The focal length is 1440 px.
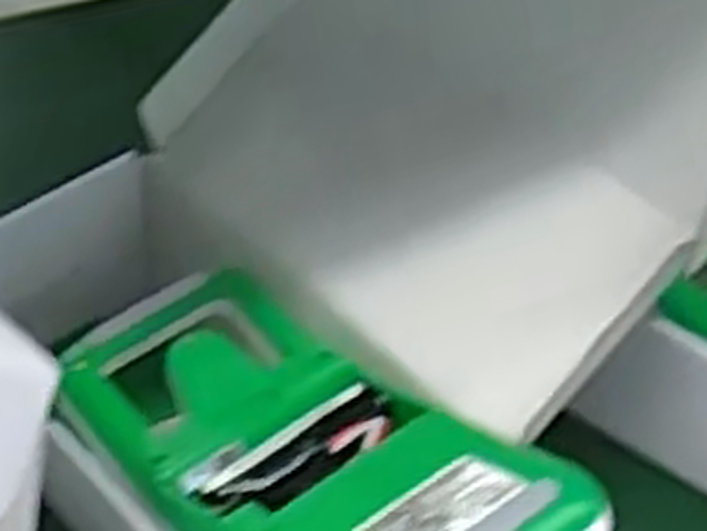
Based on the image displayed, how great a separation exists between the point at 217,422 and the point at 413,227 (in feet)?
0.282

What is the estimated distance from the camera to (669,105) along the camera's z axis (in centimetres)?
40.8

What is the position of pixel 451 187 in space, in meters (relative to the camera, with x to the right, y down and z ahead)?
(0.030, -0.024, 0.448)

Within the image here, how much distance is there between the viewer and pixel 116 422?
0.432 m

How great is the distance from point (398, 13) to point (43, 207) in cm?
13.8

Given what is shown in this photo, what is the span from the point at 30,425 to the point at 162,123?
208 millimetres

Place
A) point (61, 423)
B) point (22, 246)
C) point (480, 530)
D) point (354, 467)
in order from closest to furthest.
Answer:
point (480, 530), point (354, 467), point (61, 423), point (22, 246)

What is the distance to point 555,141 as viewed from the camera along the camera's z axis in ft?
1.414

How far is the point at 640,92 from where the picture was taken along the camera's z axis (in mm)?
414

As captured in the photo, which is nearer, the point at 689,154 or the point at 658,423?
the point at 689,154

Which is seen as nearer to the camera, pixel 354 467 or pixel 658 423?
pixel 354 467

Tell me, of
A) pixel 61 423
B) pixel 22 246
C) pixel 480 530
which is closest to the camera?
pixel 480 530

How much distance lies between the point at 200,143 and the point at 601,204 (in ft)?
0.500

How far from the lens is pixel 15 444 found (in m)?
0.314

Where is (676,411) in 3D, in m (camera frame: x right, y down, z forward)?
(0.104, 0.047, 0.480)

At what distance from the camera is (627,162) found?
41.8 centimetres

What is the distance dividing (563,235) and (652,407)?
0.294ft

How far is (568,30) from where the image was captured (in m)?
0.424

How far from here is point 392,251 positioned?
453mm

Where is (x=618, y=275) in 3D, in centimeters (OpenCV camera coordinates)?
(7.4, 0.3, 41.6)

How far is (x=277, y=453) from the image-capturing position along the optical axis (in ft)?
1.360

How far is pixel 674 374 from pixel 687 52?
11.4 cm

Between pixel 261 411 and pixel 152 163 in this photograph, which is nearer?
pixel 261 411
